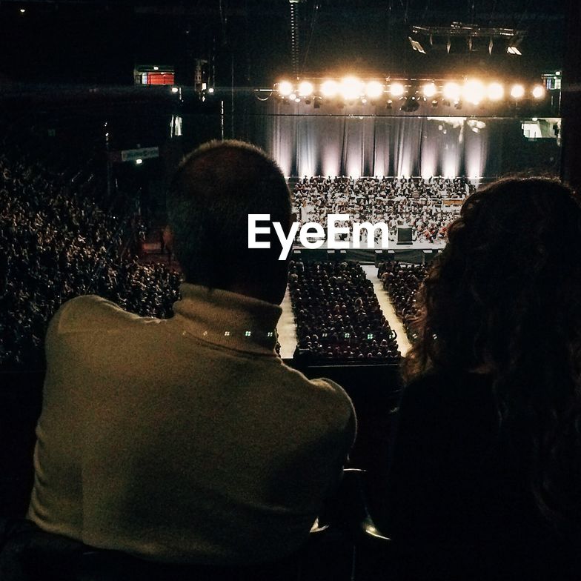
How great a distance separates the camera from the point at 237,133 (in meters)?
24.7

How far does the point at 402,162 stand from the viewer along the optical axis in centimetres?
2665

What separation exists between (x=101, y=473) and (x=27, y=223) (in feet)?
49.5

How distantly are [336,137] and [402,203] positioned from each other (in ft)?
17.7

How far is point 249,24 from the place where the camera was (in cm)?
2101

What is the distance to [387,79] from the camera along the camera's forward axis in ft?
55.0

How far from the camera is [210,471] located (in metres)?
1.28

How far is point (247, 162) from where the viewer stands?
4.42 feet

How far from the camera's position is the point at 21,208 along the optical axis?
16239 mm

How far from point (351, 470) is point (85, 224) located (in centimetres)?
1606

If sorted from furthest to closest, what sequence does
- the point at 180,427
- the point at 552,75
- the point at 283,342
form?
the point at 552,75, the point at 283,342, the point at 180,427

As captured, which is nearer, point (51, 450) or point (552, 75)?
point (51, 450)

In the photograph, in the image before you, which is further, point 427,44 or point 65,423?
point 427,44

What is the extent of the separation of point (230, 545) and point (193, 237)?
0.51 metres

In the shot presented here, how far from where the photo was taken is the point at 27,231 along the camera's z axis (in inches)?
591

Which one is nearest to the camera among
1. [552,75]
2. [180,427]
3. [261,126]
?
[180,427]

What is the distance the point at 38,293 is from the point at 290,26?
467 inches

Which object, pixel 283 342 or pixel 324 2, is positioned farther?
pixel 324 2

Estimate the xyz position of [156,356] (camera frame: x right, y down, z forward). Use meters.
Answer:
(-0.21, 0.10, 1.28)

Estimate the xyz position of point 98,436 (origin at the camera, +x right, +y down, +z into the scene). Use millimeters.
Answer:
(-302, 228, 1291)

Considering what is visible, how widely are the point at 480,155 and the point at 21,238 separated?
53.7 feet

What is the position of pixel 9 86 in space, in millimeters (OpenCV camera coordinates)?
(-6593, -4813, 18709)

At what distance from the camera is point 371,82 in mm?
16681
